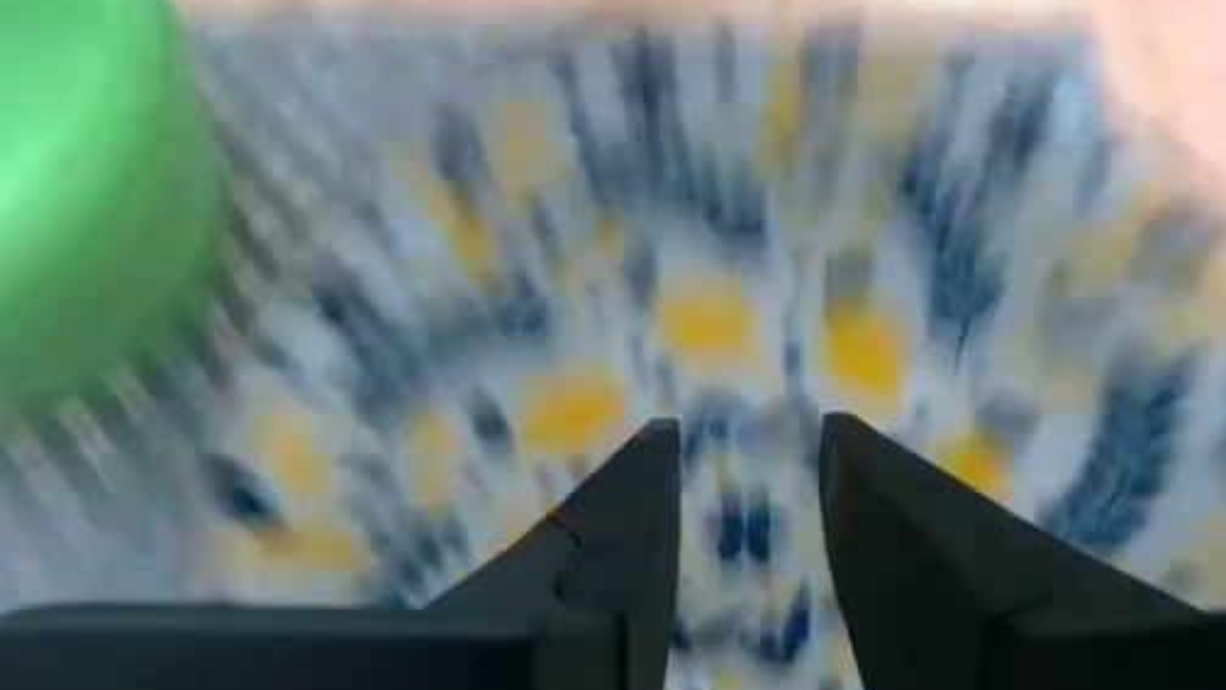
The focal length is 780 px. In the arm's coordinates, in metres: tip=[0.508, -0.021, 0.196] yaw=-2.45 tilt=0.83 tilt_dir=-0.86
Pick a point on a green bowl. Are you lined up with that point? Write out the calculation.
Green bowl: at (54, 186)
Where the gripper would land if lowered vertically: (706, 601)
Gap right in the image ≈ -0.113 m
Gap up in the image ≈ 0.043 m
Image right, in the arm's axes = (cos(yaw), sin(yaw)) = (cos(-2.45), sin(-2.45)) = (-0.770, -0.638)
Image up, in the arm's axes = (-sin(yaw), cos(yaw)) = (0.638, -0.770)
Move = gap right · image right + gap up · image up = -0.113 · (-0.770, -0.638) + 0.043 · (0.638, -0.770) = (0.114, 0.039) m
New position = tip + move = (0.508, -0.021) + (0.114, 0.039) = (0.622, 0.018) m
Length of the move = √(0.114² + 0.039²) = 0.120 m
Lined up (within 0.02 m)? 0.120 ≥ 0.02, so no
